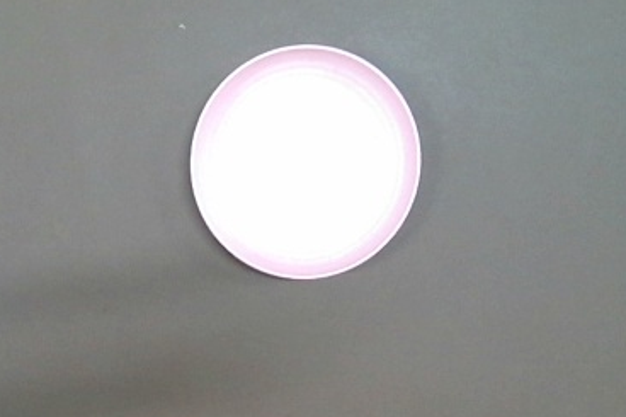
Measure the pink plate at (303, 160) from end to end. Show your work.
Physical size ~ 20.0 cm
Edges: (305, 45), (305, 279)
Apparent size = 279 - 45 = 234 px
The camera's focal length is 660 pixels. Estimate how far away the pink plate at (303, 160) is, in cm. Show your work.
Depth = focal length * physical size / apparent size = 660 * 20.0 / 234 = 56.4 cm
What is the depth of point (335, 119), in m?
0.567
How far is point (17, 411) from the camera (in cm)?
63.8
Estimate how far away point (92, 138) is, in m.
0.585
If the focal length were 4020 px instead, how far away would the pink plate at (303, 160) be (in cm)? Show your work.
Depth = focal length * physical size / apparent size = 4020 * 20.0 / 234 = 343.6 cm
